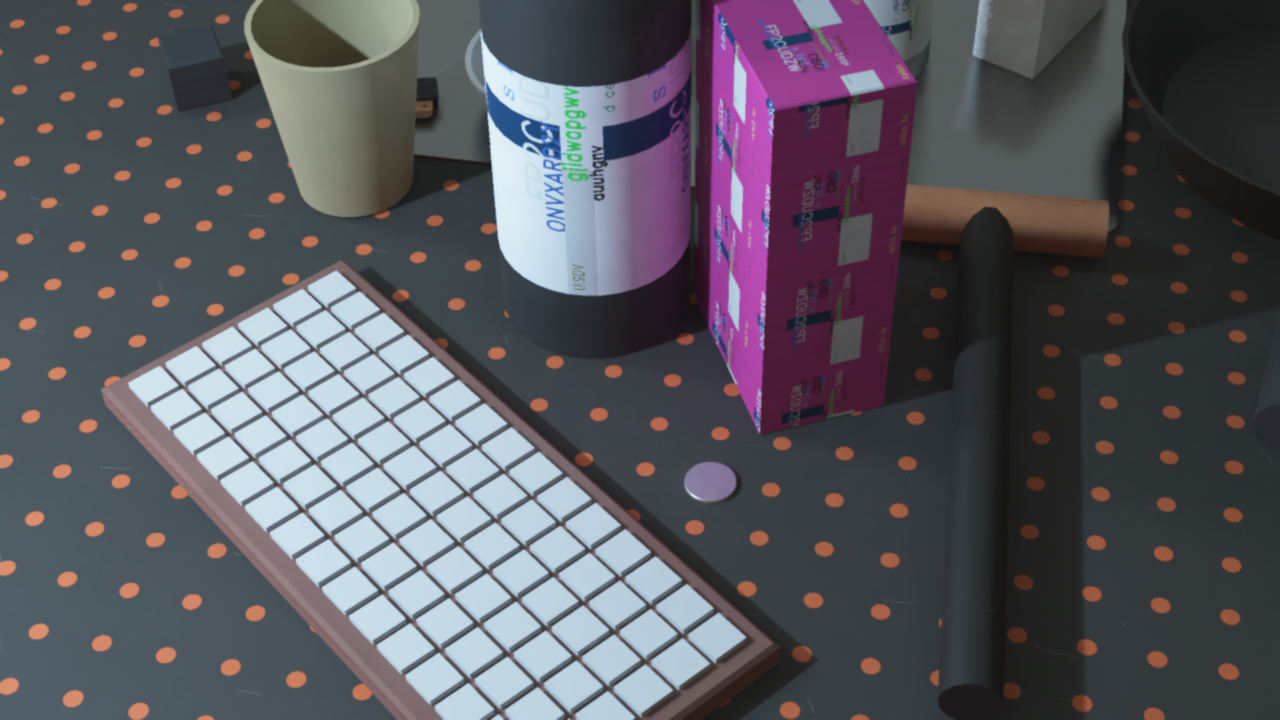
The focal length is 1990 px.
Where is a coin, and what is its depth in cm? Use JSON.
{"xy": [710, 482], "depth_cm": 85.4}
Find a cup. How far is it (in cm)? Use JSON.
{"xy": [341, 107], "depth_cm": 92.1}
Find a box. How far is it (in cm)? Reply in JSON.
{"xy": [800, 200], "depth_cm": 78.5}
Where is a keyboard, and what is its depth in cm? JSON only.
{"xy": [430, 521], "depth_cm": 82.1}
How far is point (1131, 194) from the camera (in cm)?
98.7
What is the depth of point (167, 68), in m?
1.028
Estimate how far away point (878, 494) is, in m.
0.851
